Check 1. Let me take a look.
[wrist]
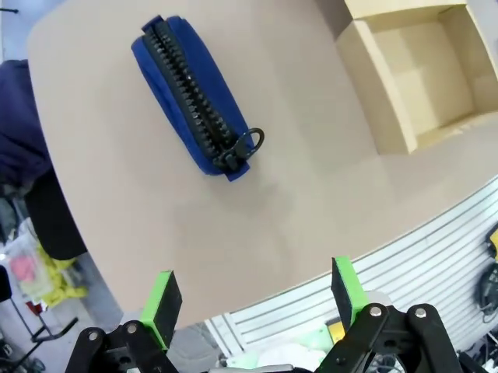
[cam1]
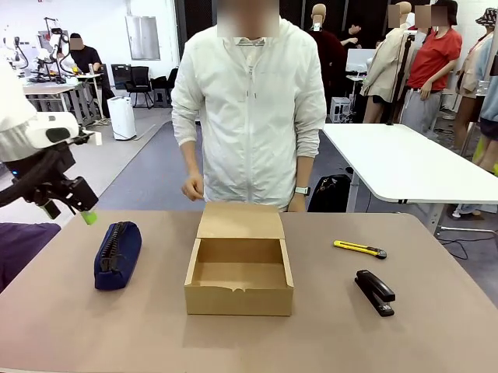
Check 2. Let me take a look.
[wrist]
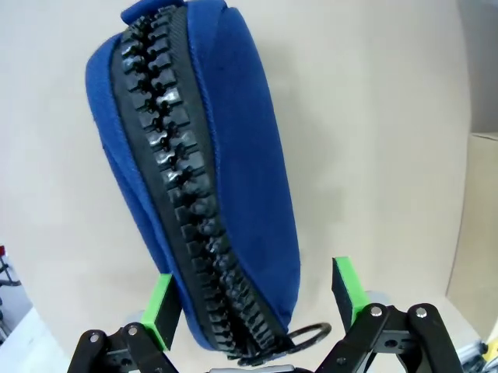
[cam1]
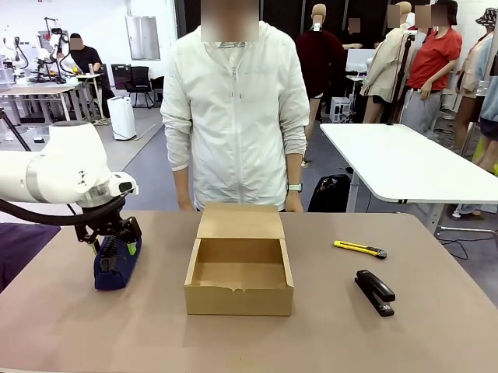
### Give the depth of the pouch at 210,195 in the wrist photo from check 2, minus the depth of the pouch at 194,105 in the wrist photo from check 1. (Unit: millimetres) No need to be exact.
-180 mm

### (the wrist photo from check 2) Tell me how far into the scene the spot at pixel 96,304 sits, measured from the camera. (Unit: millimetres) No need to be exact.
about 245 mm

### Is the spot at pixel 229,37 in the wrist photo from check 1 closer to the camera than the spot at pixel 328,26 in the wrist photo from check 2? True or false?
false

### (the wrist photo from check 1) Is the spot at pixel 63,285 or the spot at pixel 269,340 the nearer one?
the spot at pixel 269,340

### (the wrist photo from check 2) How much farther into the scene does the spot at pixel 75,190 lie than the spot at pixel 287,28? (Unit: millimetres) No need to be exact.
about 33 mm

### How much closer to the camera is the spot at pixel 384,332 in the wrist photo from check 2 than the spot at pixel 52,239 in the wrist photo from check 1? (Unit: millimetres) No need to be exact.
767 mm

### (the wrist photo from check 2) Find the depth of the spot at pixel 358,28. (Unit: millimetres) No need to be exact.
about 173 mm

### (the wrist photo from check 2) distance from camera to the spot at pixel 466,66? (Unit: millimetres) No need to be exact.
about 178 mm

